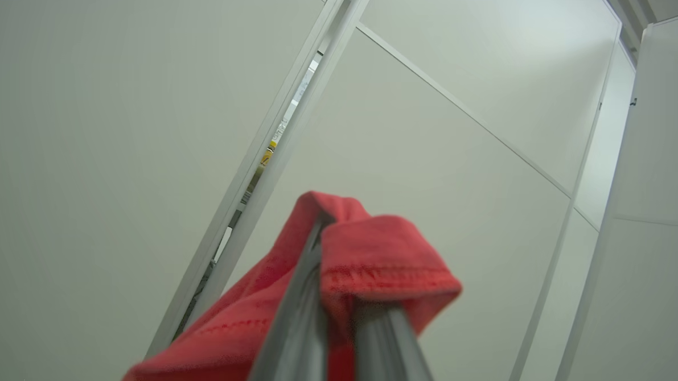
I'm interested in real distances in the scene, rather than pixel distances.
<question>How far do you reckon point column 617, row 86 is from point column 402, row 85?</question>
<answer>Somewhere around 108.5 cm.</answer>
<question>What's the depth to point column 111, row 40?</question>
<answer>Estimated at 45.6 cm.</answer>
<question>I need to know which of point column 124, row 105 and point column 402, row 85 is farther from the camera.</question>
<answer>My answer is point column 402, row 85.</answer>
<question>Which lies at the greater depth: point column 196, row 23 or point column 44, row 127?</question>
<answer>Farther: point column 196, row 23</answer>
<question>Under 230 cm from the camera, point column 516, row 298? Reply YES or NO.</question>
<answer>YES</answer>
<question>Point column 617, row 86 — depth?</question>
<answer>I'd estimate 107.2 cm.</answer>
<question>If I drew a straight line from point column 124, row 105 to point column 196, row 23, how long would it be?</question>
<answer>About 19.5 cm apart.</answer>
<question>What's the 3D distance point column 111, row 40 to point column 44, row 127?</question>
<answer>Just about 17.7 cm.</answer>
